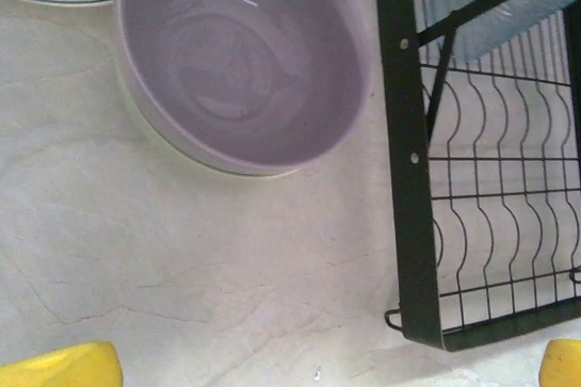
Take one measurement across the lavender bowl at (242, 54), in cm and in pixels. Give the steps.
Actual span: about 15.5 cm
Edge pixels: (116, 62), (369, 62)
Span in the image = 369 - 116 = 253 px
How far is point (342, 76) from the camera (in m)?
0.289
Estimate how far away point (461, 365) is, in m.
0.419
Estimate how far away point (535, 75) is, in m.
0.502
